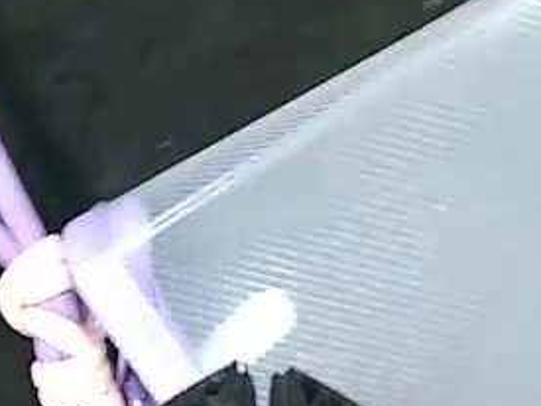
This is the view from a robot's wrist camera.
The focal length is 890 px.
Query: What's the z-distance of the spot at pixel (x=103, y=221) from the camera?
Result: 20.0 centimetres
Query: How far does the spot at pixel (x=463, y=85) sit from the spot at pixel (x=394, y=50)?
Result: 1.8 centimetres
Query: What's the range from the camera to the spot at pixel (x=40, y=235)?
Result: 19.5 centimetres
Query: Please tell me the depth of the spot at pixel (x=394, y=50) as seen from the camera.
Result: 20.2 centimetres
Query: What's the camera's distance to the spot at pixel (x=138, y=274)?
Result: 19.5 centimetres
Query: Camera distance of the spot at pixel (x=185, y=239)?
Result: 19.7 centimetres
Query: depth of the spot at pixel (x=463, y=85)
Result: 20.5 centimetres
